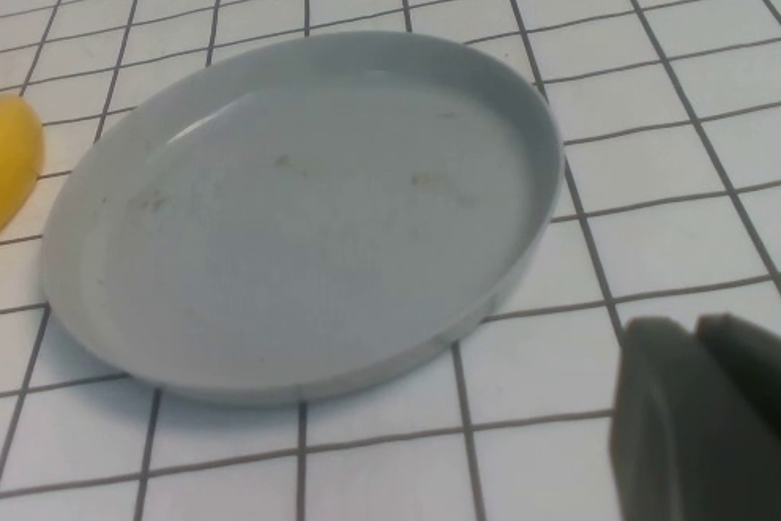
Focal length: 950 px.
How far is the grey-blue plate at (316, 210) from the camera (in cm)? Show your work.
Real size ≈ 18.6 cm
Edges: (44, 285), (561, 156)
Apparent size = √((561 − 44)² + (285 − 156)²) = 533 px
Distance from the camera = focal length × real size / apparent size = 950 × 18.6 / 533 = 33.2 cm
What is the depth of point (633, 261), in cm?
30.9
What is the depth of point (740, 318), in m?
0.28
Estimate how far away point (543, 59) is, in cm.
40.1
